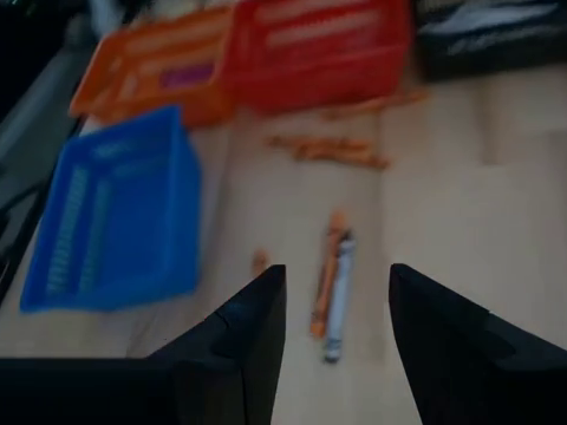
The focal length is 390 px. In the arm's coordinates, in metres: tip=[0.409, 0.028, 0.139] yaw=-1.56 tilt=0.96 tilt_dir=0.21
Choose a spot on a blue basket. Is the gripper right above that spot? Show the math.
Blue basket: pixel (113, 261)
Where the gripper would land: (385, 371)
Gap right in the image ≈ -0.213 m
Gap up in the image ≈ 0.094 m
Image right, in the arm's axes = (cos(yaw), sin(yaw)) = (cos(-1.56), sin(-1.56)) = (0.011, -1.000)
Image up, in the arm's axes = (-sin(yaw), cos(yaw)) = (1.000, 0.011)
Move = gap right · image right + gap up · image up = -0.213 · (0.011, -1.000) + 0.094 · (1.000, 0.011) = (0.092, 0.214) m
Goal = tip + move = (0.409, 0.028) + (0.092, 0.214) = (0.501, 0.242) m
Length of the move = √(0.092² + 0.214²) = 0.233 m
Lined up (within 0.02 m)? 0.233 ≥ 0.02, so no
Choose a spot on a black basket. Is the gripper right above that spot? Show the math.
Black basket: pixel (549, 31)
Where the gripper would land: (385, 371)
Gap right in the image ≈ 0.139 m
Gap up in the image ≈ 0.203 m
Image right, in the arm's axes = (cos(yaw), sin(yaw)) = (cos(-1.56), sin(-1.56)) = (0.011, -1.000)
Image up, in the arm's axes = (-sin(yaw), cos(yaw)) = (1.000, 0.011)
Move = gap right · image right + gap up · image up = 0.139 · (0.011, -1.000) + 0.203 · (1.000, 0.011) = (0.205, -0.137) m
Goal = tip + move = (0.409, 0.028) + (0.205, -0.137) = (0.614, -0.109) m
Length of the move = √(0.205² + (-0.137)²) = 0.247 m
Lined up (within 0.02 m)? 0.247 ≥ 0.02, so no
